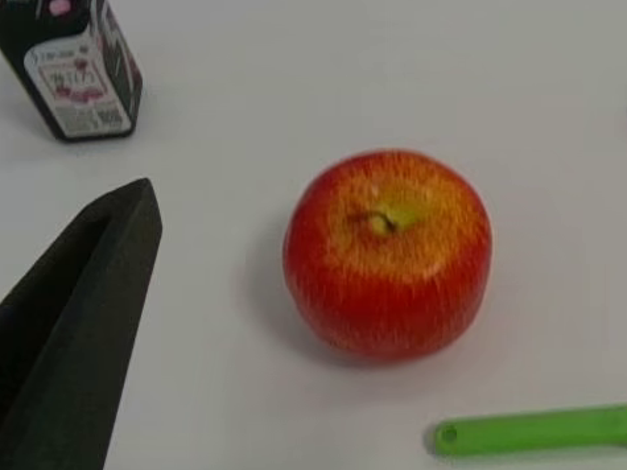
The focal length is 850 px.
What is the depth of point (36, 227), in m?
0.398
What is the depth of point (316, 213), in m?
0.309
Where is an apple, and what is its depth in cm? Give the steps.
Pixel: (388, 234)
Edge pixels: (361, 356), (412, 152)
Span in the image = √((412 − 361)² + (356 − 152)²) = 210 px
Physical span ≈ 7.8 cm
Distance from the camera = focal length × physical span / span in the image = 850 × 7.8 / 210 = 31.6 cm
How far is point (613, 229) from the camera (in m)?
0.382
